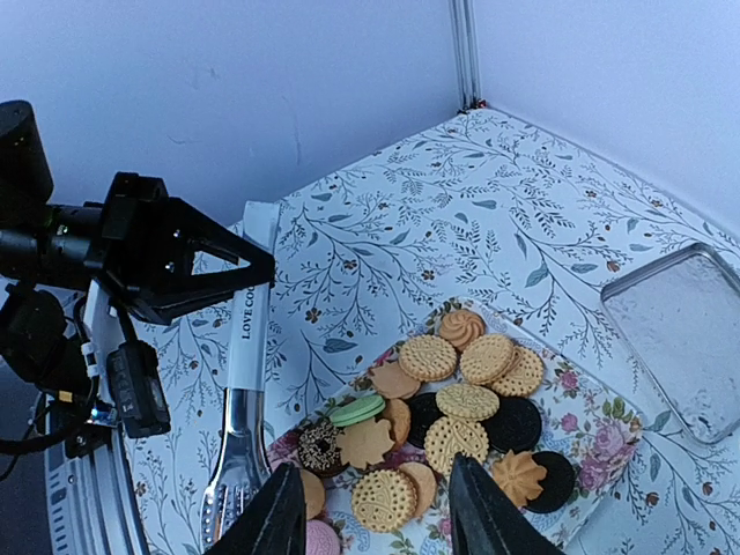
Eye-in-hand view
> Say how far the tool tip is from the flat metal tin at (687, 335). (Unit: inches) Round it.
14 in
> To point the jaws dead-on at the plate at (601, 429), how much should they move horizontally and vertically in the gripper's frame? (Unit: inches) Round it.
right 7 in, then down 5 in
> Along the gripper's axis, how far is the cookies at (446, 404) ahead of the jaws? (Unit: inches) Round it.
6 in
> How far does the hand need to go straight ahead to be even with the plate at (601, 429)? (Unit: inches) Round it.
5 in
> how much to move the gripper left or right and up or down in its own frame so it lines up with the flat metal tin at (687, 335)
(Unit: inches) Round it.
right 12 in, then down 3 in
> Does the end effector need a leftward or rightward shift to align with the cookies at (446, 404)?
right
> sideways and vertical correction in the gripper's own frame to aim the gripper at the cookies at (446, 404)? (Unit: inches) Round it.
right 2 in, then down 4 in
